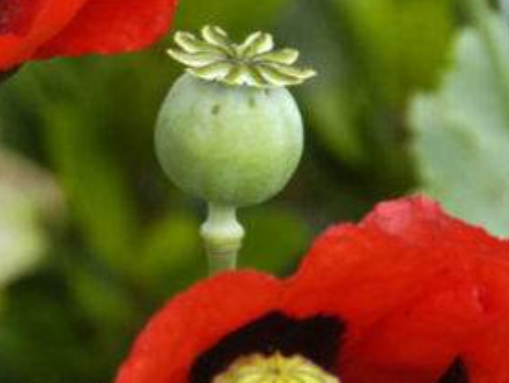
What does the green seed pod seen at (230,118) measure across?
around 0.025 m

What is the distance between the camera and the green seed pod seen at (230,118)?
around 0.411 m

